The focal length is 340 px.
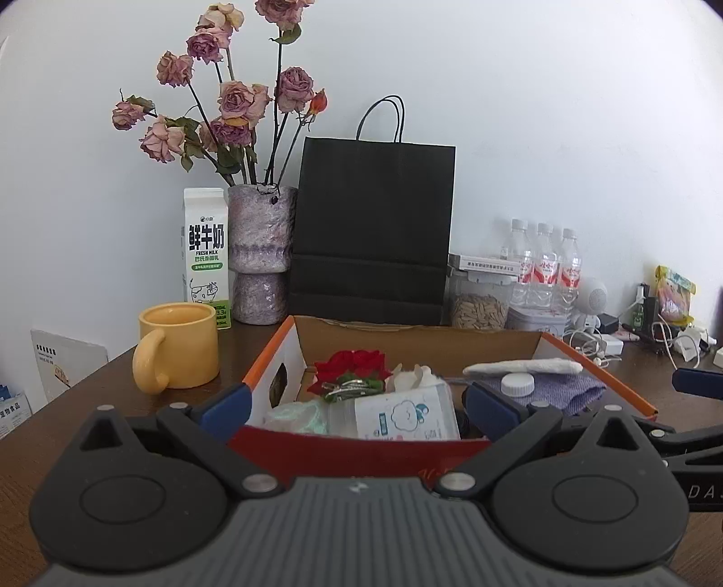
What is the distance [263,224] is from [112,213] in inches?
18.35

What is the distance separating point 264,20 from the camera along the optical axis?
0.53 m

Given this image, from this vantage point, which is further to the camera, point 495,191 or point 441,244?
point 495,191

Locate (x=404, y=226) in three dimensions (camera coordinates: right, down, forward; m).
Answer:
(0.072, -0.120, 0.527)

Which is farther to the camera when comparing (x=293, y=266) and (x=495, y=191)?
(x=495, y=191)

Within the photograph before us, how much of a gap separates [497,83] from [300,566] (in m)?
0.78

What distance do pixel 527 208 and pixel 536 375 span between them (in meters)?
0.47

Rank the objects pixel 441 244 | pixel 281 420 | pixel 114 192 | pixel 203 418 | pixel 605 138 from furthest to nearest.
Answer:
pixel 114 192, pixel 605 138, pixel 441 244, pixel 281 420, pixel 203 418

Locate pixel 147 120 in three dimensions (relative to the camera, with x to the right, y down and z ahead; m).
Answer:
(-0.492, -0.421, 0.588)

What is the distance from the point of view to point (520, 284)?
1.980 ft

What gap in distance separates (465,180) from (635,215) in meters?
0.47

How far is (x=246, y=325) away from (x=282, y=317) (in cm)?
6.7

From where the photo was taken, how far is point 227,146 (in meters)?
0.49

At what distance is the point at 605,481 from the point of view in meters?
0.05

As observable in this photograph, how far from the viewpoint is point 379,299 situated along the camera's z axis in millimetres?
553

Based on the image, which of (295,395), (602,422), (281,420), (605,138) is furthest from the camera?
(605,138)

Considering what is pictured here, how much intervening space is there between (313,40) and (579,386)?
0.75 meters

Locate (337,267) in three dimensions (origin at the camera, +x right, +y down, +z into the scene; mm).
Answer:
(-36, -55, 547)

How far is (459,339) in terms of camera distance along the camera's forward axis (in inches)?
15.70

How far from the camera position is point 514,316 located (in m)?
0.56

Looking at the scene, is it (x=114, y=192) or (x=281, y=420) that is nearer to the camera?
(x=281, y=420)

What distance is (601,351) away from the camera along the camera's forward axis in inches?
19.37

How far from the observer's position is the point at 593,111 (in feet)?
1.82
